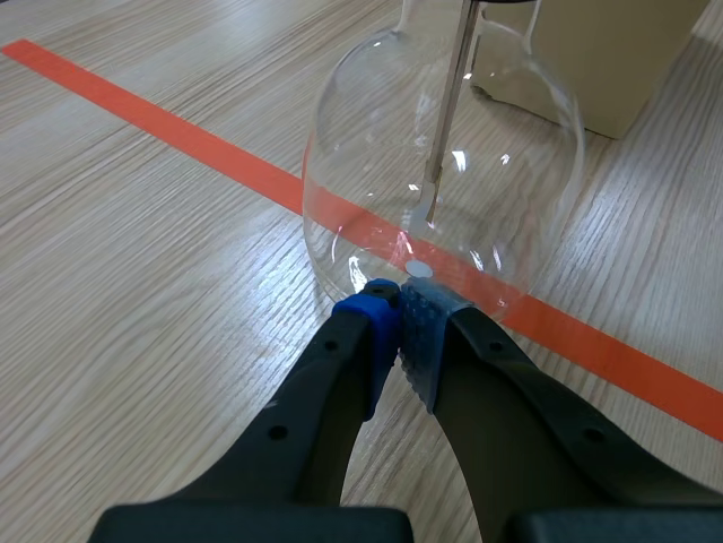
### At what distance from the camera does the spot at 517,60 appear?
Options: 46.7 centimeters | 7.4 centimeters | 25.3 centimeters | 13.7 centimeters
25.3 centimeters

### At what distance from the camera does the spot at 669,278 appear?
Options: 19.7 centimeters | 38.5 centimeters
19.7 centimeters

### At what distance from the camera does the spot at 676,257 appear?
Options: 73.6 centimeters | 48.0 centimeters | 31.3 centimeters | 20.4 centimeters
20.4 centimeters

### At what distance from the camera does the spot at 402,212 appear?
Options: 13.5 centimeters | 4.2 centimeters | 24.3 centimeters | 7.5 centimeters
24.3 centimeters

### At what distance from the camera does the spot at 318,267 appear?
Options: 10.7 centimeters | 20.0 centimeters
20.0 centimeters

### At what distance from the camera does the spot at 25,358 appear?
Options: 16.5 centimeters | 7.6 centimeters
16.5 centimeters

